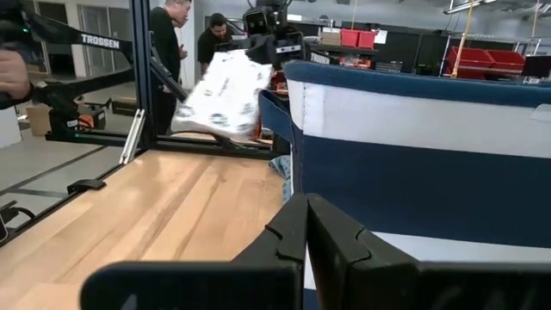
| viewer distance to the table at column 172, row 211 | 48.5 centimetres |
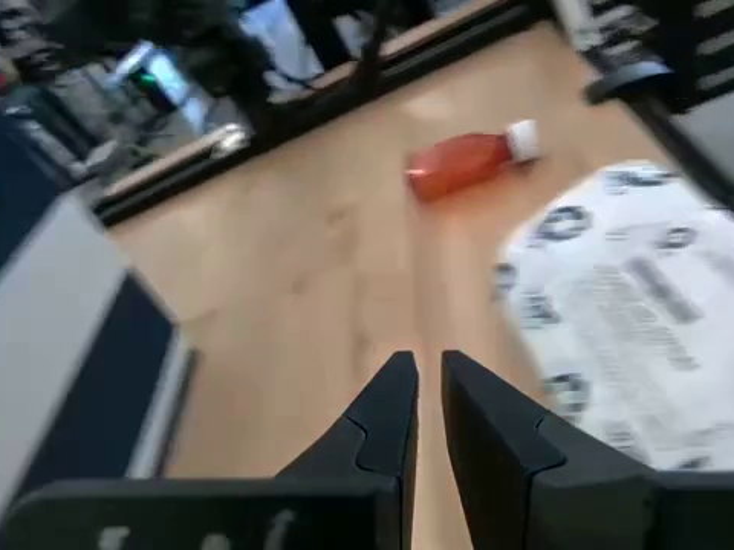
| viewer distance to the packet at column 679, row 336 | 19.2 centimetres |
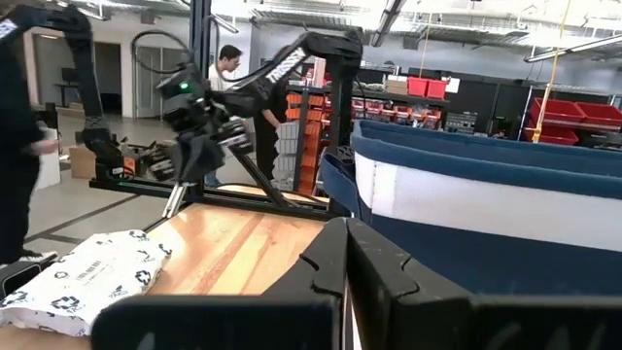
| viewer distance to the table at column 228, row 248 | 57.9 centimetres |
